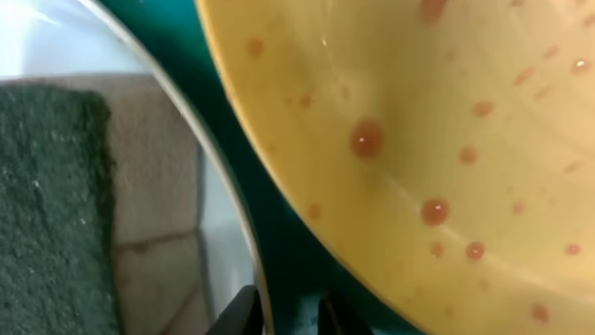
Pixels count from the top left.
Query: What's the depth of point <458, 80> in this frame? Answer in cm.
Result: I'd estimate 7.7 centimeters.
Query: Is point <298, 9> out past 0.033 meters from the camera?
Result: yes
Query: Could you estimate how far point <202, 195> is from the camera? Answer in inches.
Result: Estimated at 3.6 inches.
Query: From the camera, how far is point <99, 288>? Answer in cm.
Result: About 7.4 centimeters from the camera.
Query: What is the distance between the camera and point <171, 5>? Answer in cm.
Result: Roughly 8.9 centimeters.
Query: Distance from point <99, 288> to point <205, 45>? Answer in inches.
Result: That's roughly 2.3 inches.
